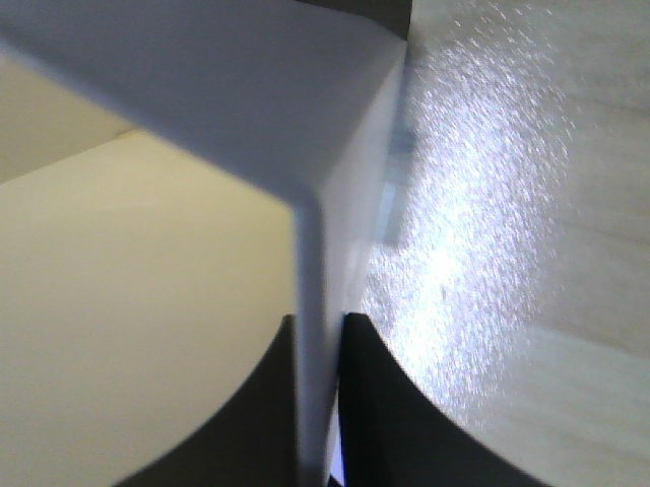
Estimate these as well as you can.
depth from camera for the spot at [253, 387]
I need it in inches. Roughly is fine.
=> 3 in
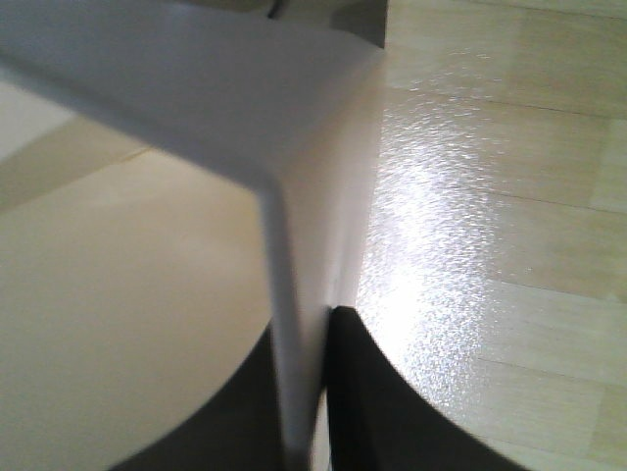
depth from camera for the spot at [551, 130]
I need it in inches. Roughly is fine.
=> 26 in
